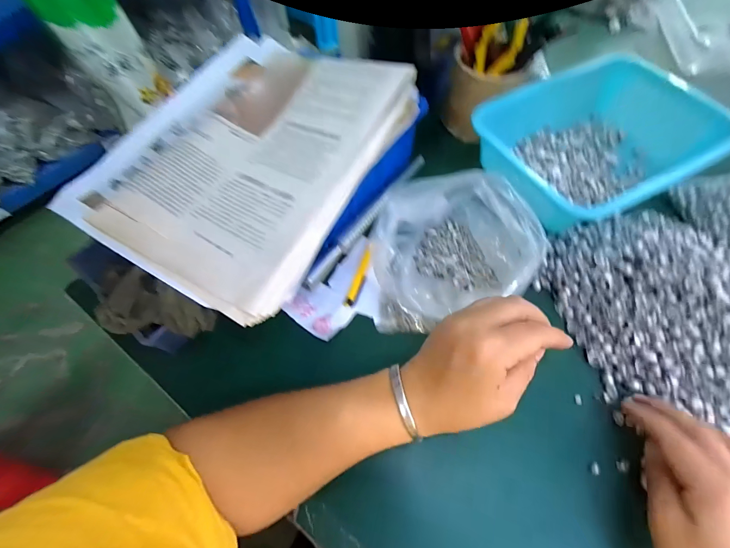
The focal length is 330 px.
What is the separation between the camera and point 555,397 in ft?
0.996

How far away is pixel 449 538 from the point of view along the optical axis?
0.259 meters

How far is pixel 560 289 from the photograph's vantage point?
34.9cm

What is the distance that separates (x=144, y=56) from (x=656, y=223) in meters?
1.399

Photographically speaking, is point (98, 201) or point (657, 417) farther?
point (98, 201)

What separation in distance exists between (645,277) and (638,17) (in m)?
0.560

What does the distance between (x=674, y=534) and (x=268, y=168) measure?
0.407 metres

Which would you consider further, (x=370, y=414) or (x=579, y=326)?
(x=579, y=326)

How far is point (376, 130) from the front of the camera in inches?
12.21

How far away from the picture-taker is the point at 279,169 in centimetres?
30.9

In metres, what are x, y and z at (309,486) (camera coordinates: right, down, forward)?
(-0.040, 0.154, 0.239)

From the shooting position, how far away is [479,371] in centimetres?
20.7

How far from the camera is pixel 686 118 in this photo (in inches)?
15.98

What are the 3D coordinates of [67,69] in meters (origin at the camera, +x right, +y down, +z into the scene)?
(-0.984, -0.677, 1.096)

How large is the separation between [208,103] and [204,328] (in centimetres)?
24.3

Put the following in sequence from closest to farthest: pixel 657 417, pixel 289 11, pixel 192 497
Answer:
1. pixel 192 497
2. pixel 657 417
3. pixel 289 11

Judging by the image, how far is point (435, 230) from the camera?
0.379 metres

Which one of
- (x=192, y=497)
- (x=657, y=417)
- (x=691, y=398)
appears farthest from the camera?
(x=691, y=398)

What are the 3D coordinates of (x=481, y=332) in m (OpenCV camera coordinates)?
(0.075, 0.038, 0.212)

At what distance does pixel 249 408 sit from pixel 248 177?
0.204 meters

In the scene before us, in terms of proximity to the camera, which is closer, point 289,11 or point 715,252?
point 715,252

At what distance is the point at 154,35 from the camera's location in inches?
50.56

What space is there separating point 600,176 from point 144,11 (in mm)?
1639
